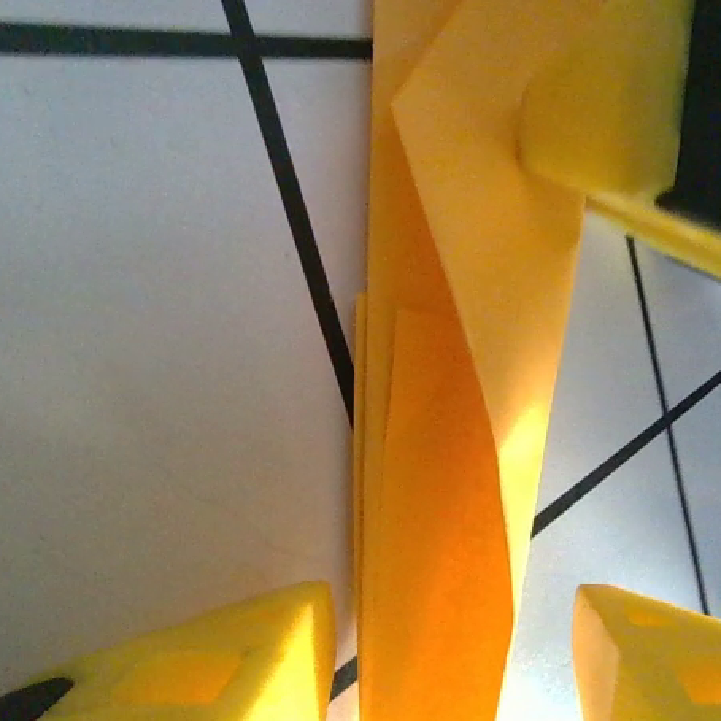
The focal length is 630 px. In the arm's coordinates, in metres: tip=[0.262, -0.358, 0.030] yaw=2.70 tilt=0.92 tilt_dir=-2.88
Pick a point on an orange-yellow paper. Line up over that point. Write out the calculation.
Orange-yellow paper: at (472, 237)
Where the gripper would land: (419, 604)
Error right in the image ≈ 0.011 m
Error up in the image ≈ 0.061 m
Image right, in the arm's axes = (cos(yaw), sin(yaw)) = (cos(2.70), sin(2.70)) = (-0.904, 0.427)
Image up, in the arm's axes = (-sin(yaw), cos(yaw)) = (-0.427, -0.904)
Move = error right × image right + error up × image up = 0.011 × (-0.904, 0.427) + 0.061 × (-0.427, -0.904) = (-0.036, -0.050) m
Target = tip + move = (0.262, -0.358) + (-0.036, -0.050) = (0.226, -0.408) m
Length of the move = √((-0.036)² + (-0.050)²) = 0.062 m
Lined up before moving (within 0.02 m)? 0.062 ≥ 0.02, so no
